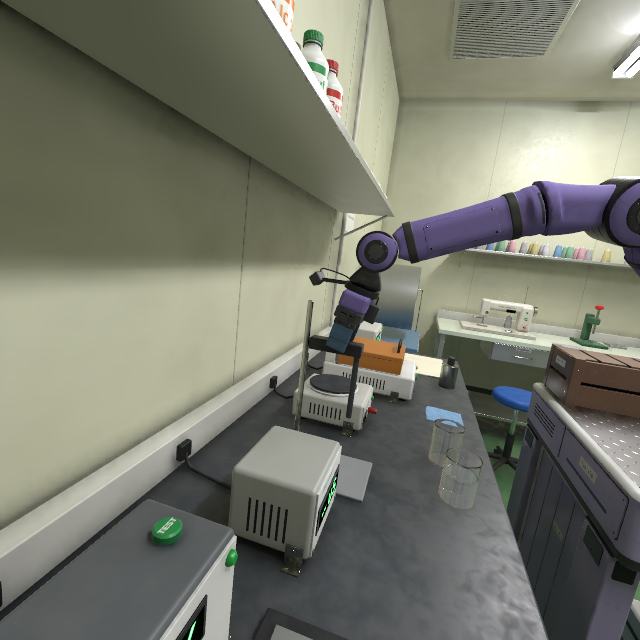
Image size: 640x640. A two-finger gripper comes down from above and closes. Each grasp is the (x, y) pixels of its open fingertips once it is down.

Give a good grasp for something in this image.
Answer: [[439, 467], [482, 482]]

